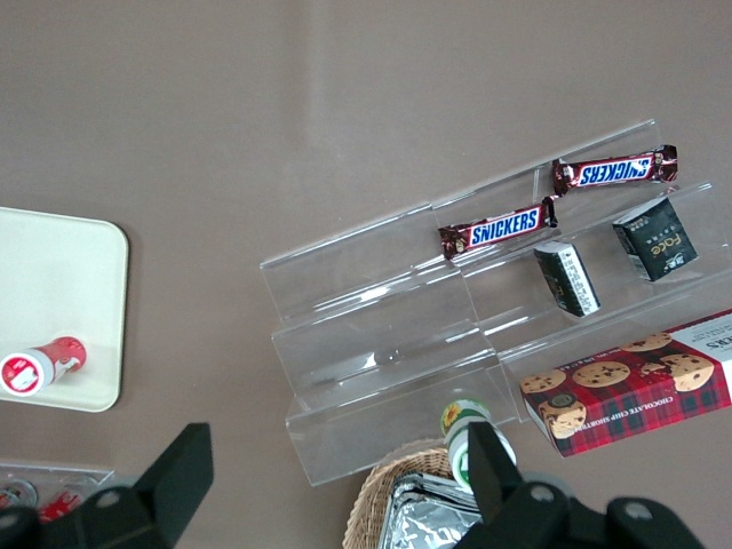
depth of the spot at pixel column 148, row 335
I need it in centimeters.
59.1 cm
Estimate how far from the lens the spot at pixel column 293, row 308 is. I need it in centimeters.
58.3 cm
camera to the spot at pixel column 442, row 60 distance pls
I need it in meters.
0.546 m
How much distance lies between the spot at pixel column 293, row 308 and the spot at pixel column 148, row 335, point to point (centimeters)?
19.3 cm
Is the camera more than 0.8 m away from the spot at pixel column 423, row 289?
nope
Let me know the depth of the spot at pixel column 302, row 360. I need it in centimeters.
56.4 cm
